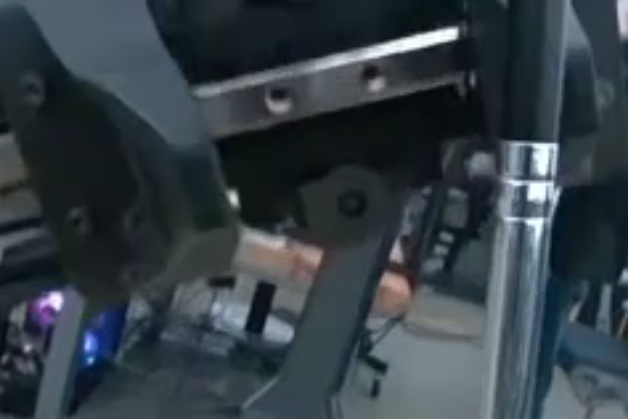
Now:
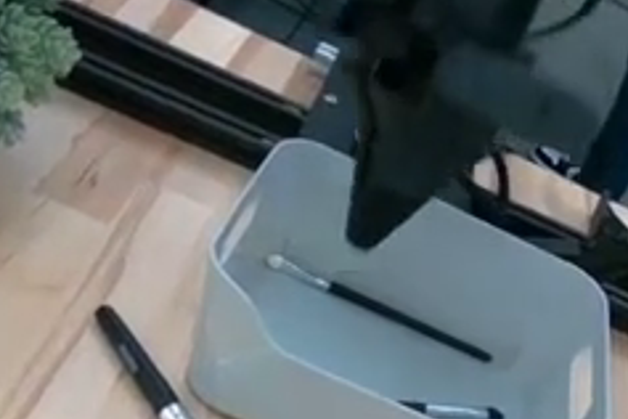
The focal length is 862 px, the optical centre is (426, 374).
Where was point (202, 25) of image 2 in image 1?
out of view
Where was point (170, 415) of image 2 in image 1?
out of view
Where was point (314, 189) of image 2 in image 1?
out of view
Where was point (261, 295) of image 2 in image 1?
out of view
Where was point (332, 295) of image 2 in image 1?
out of view
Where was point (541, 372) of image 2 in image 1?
out of view
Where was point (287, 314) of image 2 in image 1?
out of view
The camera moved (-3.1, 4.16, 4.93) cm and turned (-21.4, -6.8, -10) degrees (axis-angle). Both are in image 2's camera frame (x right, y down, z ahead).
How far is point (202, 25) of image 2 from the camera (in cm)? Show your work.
Same point in image 1: out of view, so can't triangulate
Depth ≈ 66.8 cm
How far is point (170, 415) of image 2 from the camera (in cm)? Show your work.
Same point in image 1: out of view, so can't triangulate
Depth ≈ 39.2 cm
